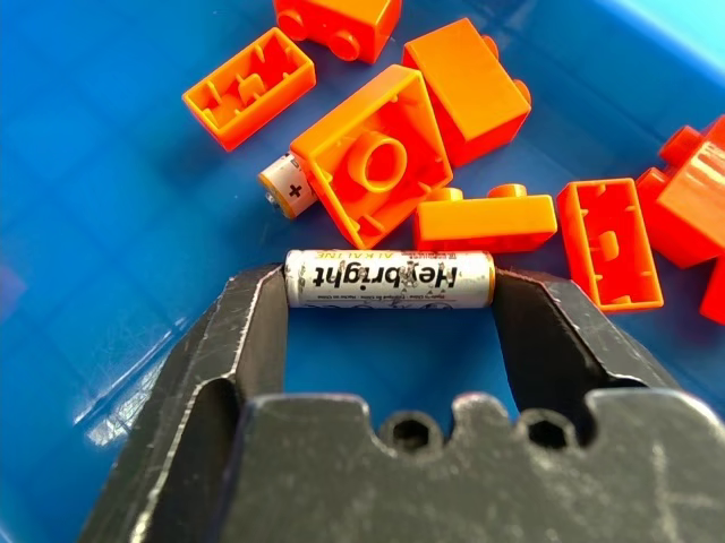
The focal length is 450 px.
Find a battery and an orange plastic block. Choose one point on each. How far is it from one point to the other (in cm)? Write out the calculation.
Battery: pixel (370, 279), depth ≈ 10.4 cm
Orange plastic block: pixel (247, 91), depth ≈ 12.1 cm
Difference across the image ≈ 6.1 cm
Depth difference = 12.1 - 10.4 = 1.7 cm
Straight-line distance = √(difference across the image² + depth difference²) = √(6.1² + 1.7²) = 6.3 cm
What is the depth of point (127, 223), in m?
0.124
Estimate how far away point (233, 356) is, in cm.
6.6
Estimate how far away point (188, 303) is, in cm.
11.8
